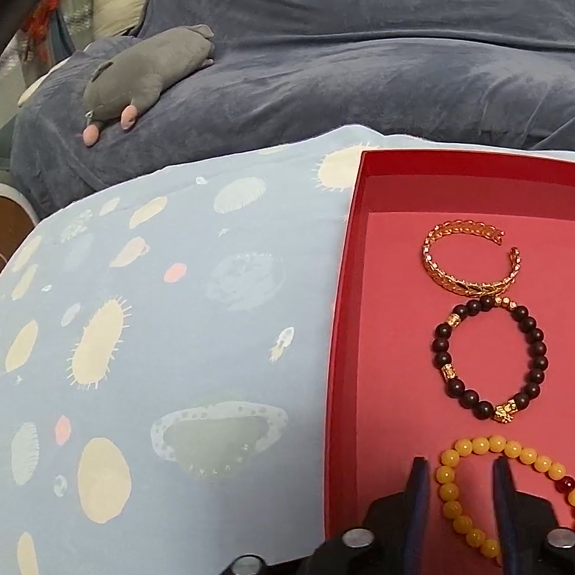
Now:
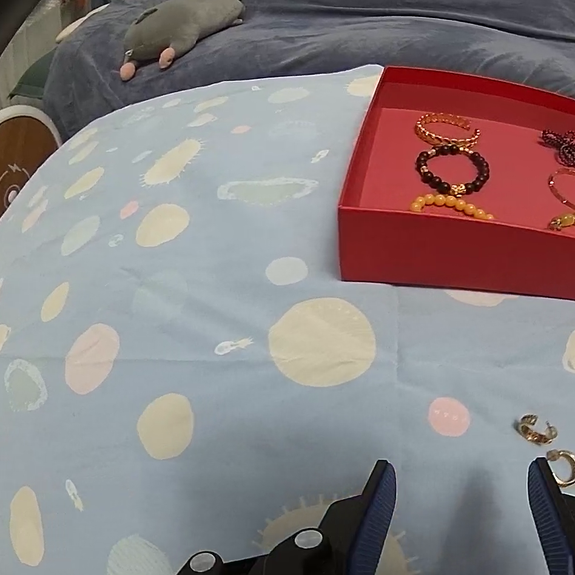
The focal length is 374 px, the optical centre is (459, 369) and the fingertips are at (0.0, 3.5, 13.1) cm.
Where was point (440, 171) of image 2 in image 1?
[472, 364]
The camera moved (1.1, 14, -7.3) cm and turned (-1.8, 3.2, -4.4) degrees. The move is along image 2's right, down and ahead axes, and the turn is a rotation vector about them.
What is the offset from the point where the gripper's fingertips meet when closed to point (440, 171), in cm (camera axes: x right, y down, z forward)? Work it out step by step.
Match in image 1: (472, 364)
Lens distortion: too large to triangulate
Depth by eye ≈ 25.4 cm
Right of the camera ≈ -1.5 cm
Down from the camera ≈ -15.0 cm
From the fingertips = (right, down, depth) - fingertips = (-1.5, -15.0, 25.4) - (0.0, 3.5, 13.1) = (-1.5, -18.5, 12.3) cm
Between the fingers? no
